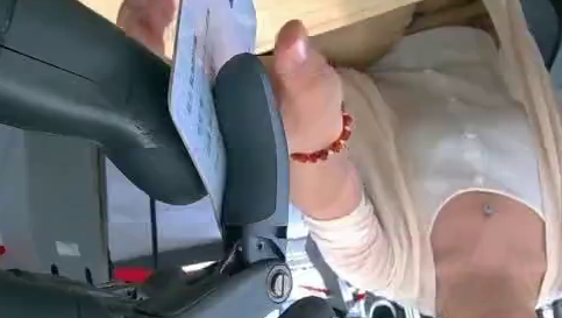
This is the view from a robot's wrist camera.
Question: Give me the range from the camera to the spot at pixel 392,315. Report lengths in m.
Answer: I'd estimate 1.783 metres.

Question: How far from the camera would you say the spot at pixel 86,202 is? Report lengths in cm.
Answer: Around 117.2 centimetres.

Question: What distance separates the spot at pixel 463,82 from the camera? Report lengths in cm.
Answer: Somewhere near 75.6 centimetres.

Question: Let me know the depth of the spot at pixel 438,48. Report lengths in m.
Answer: Depth: 0.803 metres.

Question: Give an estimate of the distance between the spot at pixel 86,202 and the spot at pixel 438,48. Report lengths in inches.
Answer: About 33.1 inches.

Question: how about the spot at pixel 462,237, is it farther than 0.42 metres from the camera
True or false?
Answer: true

